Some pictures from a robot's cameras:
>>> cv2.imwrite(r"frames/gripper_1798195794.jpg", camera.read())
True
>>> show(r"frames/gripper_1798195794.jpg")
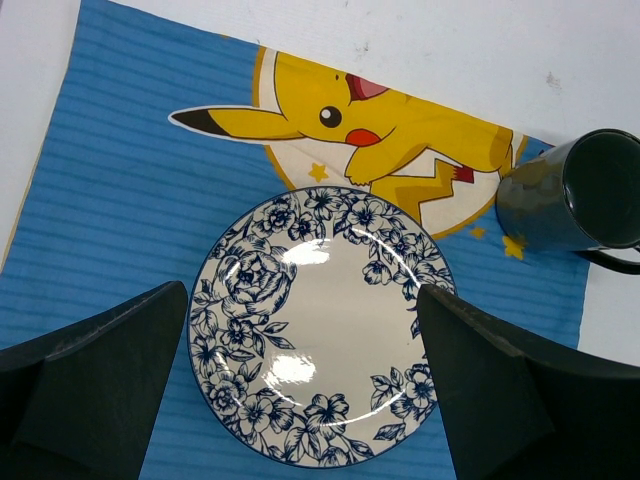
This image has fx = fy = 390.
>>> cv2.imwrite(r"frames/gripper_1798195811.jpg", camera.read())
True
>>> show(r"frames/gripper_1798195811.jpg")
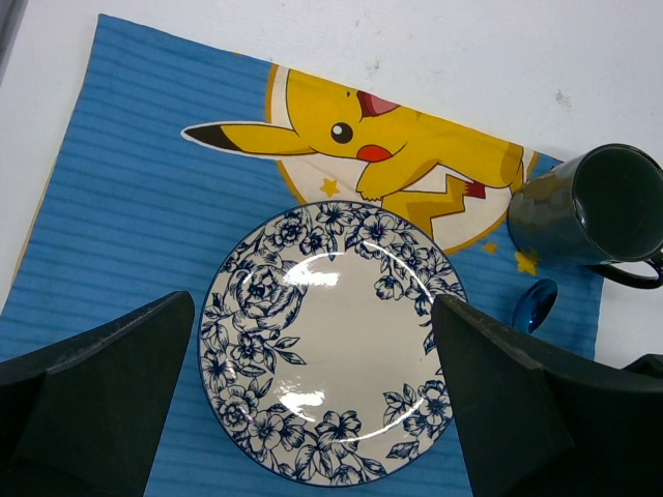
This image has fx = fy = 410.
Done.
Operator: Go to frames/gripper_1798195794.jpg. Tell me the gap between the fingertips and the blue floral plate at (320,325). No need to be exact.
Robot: around 7 in
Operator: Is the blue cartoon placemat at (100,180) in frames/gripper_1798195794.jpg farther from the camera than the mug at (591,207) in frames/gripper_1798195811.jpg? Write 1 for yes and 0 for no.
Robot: 0
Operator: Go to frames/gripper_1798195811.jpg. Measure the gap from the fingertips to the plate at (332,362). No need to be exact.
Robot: around 7 in
